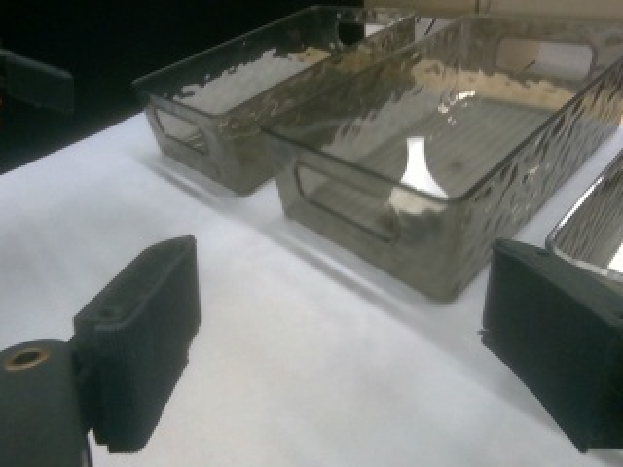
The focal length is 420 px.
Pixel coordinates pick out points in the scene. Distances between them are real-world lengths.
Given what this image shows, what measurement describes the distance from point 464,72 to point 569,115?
19.9 centimetres

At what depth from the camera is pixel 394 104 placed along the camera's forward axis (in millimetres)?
379

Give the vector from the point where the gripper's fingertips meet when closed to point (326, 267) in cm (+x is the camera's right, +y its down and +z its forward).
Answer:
(0.3, 1.6, 17.3)

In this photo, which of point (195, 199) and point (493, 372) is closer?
point (493, 372)

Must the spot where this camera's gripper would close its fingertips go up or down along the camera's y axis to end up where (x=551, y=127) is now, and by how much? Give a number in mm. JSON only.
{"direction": "up", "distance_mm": 67}

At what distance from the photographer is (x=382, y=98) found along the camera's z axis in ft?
1.198

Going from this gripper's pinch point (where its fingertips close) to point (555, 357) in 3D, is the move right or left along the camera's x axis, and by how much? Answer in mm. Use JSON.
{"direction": "right", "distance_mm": 37}

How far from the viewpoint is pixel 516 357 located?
0.085 metres

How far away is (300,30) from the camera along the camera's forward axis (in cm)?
51.7

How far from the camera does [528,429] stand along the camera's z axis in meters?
0.191

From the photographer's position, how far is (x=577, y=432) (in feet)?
0.235

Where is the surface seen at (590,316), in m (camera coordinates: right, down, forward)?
(0.045, 0.013, 0.068)

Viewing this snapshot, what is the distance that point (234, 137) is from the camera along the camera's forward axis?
32.7 cm

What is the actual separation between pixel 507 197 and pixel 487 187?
3.5 cm

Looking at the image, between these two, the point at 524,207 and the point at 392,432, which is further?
the point at 524,207

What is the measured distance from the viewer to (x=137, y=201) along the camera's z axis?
38.3 cm

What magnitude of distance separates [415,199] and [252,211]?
16.8 cm

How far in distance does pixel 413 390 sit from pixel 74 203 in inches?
13.77

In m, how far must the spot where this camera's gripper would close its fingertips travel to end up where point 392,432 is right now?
0.126

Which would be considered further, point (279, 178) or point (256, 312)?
point (279, 178)

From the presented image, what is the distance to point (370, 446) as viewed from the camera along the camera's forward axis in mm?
195

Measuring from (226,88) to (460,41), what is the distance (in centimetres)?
25.0

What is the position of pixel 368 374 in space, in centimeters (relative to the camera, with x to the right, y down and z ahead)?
(3.0, 7.4, 22.2)

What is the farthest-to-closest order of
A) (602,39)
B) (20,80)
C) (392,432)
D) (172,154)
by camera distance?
(172,154) > (602,39) > (20,80) > (392,432)

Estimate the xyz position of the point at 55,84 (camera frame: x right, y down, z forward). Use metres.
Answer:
(-0.161, -0.094, 0.261)

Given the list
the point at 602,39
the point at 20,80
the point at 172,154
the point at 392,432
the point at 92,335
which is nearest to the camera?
the point at 92,335

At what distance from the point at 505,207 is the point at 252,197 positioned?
7.89 inches
